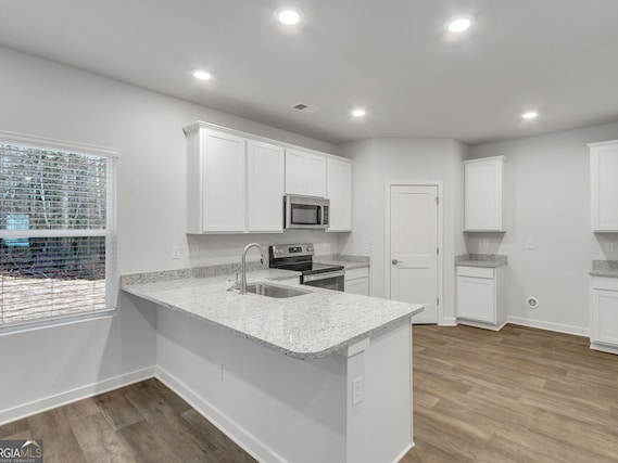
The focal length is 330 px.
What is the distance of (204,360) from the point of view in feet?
8.02

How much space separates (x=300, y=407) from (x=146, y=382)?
6.26 ft

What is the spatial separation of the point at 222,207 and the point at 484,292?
3.50 metres

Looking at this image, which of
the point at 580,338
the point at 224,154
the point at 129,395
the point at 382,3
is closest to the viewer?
the point at 382,3

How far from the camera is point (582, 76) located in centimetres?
266

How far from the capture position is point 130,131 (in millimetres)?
2947

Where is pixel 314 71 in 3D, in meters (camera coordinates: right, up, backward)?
(0.05, 1.28, -2.66)

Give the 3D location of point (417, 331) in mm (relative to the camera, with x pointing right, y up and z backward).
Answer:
(1438, -1318, -4346)

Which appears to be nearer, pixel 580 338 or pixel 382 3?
pixel 382 3

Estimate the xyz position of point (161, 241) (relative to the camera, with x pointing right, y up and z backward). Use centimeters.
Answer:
(-135, -9, -312)

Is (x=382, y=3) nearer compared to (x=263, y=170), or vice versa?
(x=382, y=3)

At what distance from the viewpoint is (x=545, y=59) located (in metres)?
2.39

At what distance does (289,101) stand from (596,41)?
94.6 inches

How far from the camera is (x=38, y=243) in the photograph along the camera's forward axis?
2.54 meters

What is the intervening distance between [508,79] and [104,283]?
3.79m

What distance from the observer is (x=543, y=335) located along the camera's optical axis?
411cm

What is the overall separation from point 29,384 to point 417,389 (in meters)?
2.95

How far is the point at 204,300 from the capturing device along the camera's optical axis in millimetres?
2255

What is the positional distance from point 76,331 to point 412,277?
377 cm

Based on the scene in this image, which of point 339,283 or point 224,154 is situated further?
point 339,283

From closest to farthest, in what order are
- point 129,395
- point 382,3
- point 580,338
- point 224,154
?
1. point 382,3
2. point 129,395
3. point 224,154
4. point 580,338

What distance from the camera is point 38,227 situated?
253 centimetres

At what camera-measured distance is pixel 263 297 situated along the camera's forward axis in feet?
7.63
